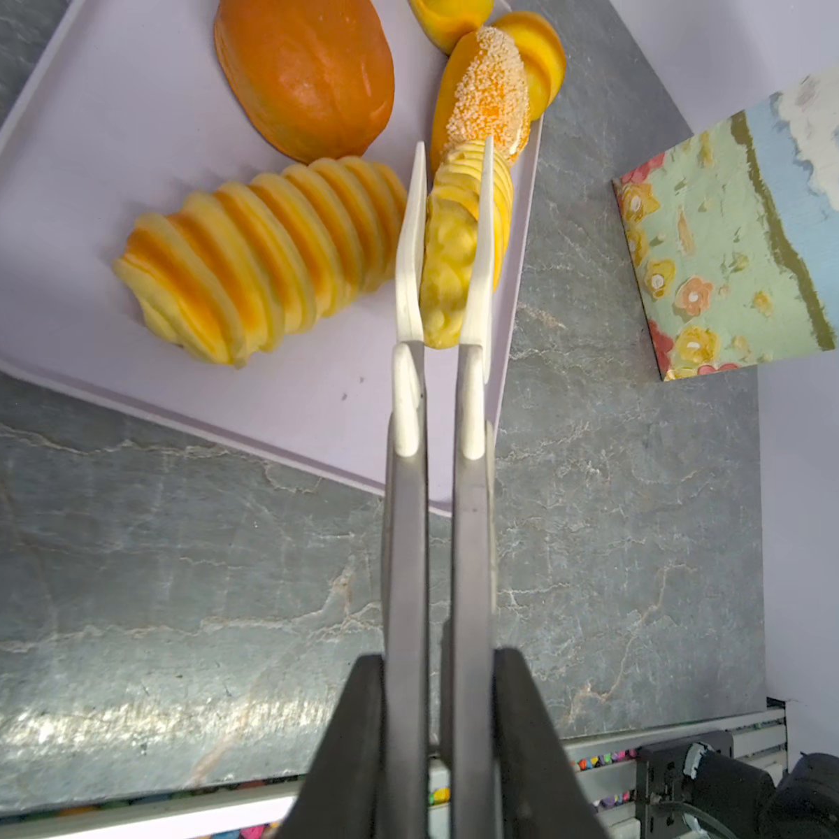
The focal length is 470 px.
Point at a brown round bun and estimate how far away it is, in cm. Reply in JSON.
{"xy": [303, 54], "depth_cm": 21.7}
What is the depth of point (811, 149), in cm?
36.9
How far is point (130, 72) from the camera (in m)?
0.208
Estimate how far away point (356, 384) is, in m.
0.265
